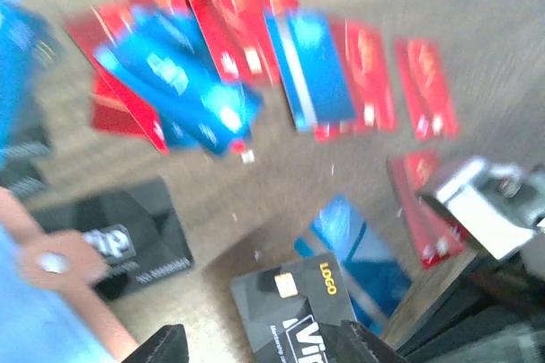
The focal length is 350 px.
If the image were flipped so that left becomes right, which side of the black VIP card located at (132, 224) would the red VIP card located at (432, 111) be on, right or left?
Left
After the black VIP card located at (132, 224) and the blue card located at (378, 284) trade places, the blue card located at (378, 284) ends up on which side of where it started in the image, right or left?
Left
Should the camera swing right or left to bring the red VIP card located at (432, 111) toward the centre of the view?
Right
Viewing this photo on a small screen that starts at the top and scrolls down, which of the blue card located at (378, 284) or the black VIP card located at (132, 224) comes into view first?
The black VIP card
